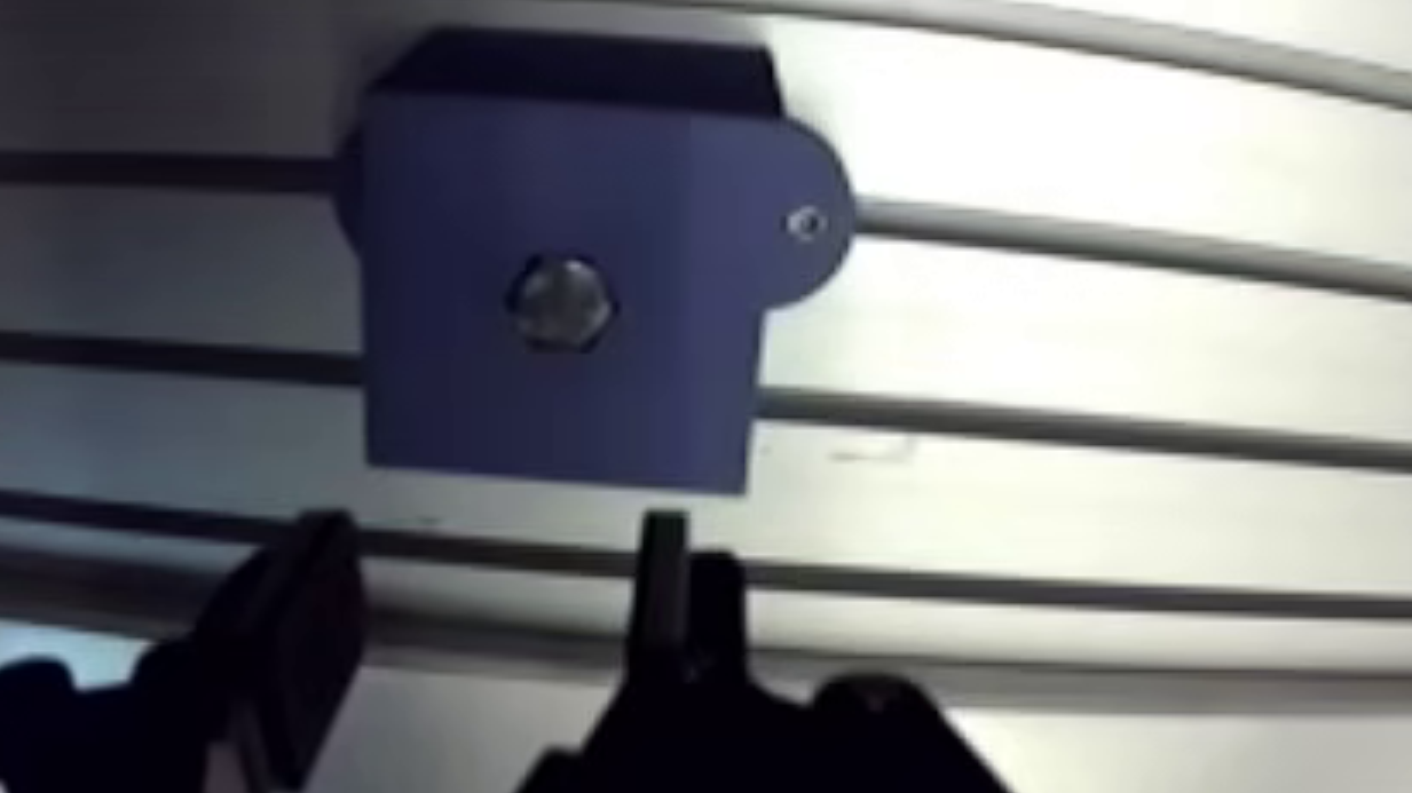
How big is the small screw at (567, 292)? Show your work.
True size ~ 1.9 cm
Opposite edges: (532, 347), (589, 261)
Size in pixels = sqrt((589 - 532)**2 + (347 - 261)**2) = 103 px
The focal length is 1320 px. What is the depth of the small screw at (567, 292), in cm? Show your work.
Distance = focal length * true size / size in pixels = 1320 * 1.9 / 103 = 24.3 cm
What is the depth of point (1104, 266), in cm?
30.5
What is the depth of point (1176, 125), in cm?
28.9
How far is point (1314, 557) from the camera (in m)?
0.344
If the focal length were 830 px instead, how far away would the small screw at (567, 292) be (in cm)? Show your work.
Distance = focal length * true size / size in pixels = 830 * 1.9 / 103 = 15.3 cm
